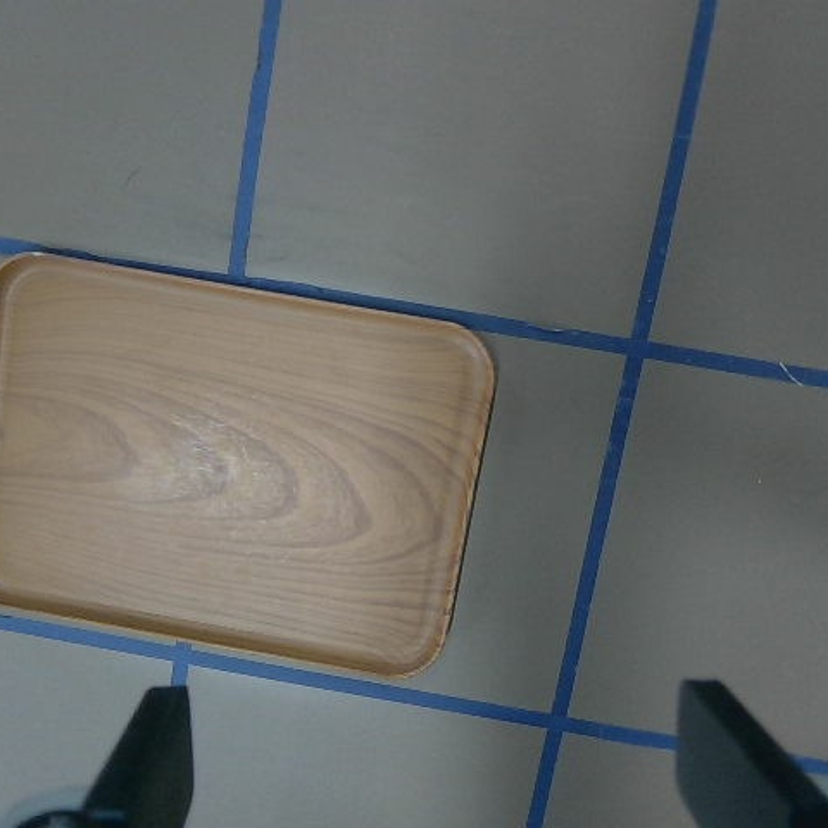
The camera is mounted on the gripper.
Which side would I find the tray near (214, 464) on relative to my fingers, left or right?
Left.

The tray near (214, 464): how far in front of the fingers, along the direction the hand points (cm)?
Approximately 33.4 cm.

